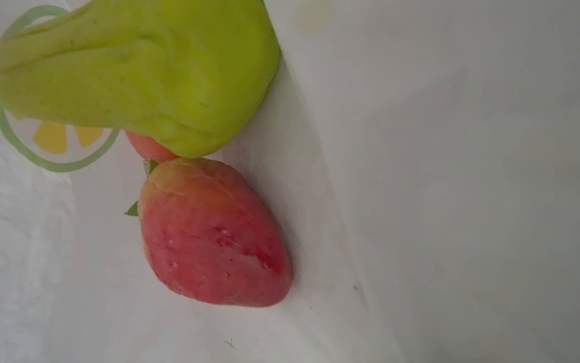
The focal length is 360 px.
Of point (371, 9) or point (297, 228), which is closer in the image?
point (371, 9)

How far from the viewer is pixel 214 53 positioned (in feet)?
0.306

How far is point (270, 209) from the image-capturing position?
0.447ft

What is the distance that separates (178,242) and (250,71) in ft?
0.183

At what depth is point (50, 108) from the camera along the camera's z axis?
0.097 meters

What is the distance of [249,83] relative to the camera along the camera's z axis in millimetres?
102

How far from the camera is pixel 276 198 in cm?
13.3

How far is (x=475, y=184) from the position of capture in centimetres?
7.6

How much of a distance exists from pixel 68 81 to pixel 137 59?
22 mm

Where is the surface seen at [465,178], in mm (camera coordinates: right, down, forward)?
(33, -1, 77)

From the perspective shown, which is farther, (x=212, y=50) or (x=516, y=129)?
(x=212, y=50)

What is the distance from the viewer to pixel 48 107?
96 mm

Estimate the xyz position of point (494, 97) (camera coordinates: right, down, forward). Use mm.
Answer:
(35, -14, 70)

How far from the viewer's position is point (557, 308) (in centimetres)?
6.9

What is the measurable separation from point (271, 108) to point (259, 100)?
0.049ft

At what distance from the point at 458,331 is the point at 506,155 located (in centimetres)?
3.7

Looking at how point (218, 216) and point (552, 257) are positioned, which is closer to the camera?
point (552, 257)

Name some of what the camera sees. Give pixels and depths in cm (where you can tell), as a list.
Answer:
- red strawberry (212, 237): 11.4 cm
- red fruit (147, 144)
- green pear (139, 50): 8.9 cm
